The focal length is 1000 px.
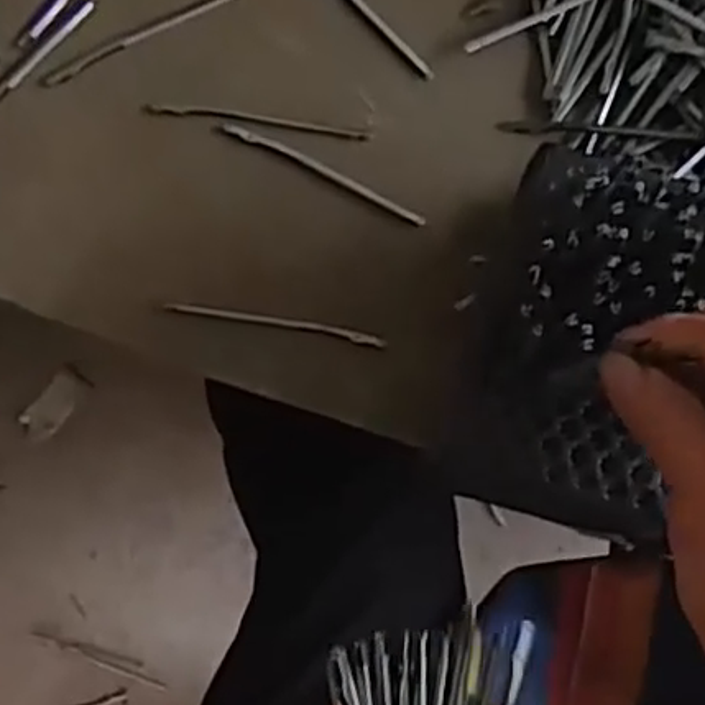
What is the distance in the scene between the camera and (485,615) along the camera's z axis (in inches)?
20.26

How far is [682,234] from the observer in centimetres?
36.5

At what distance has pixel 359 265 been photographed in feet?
1.593

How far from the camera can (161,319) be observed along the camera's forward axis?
1.555 feet

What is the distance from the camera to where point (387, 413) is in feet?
1.546

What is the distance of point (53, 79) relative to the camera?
494 mm

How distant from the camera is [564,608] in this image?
53.5cm

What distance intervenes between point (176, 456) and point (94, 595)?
0.500 feet

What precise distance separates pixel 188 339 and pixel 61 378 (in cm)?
54.2

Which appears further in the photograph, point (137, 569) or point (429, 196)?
point (137, 569)

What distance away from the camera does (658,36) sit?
1.624ft

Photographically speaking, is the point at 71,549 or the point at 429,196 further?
the point at 71,549

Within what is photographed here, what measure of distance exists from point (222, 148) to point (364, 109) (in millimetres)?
72

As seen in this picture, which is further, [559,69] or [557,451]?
[559,69]

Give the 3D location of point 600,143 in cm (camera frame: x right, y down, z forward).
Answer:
(12.4, -10.3, 50.1)

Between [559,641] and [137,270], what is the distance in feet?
0.959

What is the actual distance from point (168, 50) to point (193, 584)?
1.856 ft

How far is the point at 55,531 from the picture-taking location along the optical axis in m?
0.949

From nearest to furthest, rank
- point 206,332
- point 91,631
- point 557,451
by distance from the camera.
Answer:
point 557,451, point 206,332, point 91,631

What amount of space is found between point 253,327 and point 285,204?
2.46 inches

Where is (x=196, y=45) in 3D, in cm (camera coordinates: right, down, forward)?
(-7.6, -14.9, 50.1)

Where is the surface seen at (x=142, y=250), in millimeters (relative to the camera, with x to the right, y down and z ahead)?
(-99, -48, 480)

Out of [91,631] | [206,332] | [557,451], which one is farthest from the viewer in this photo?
[91,631]
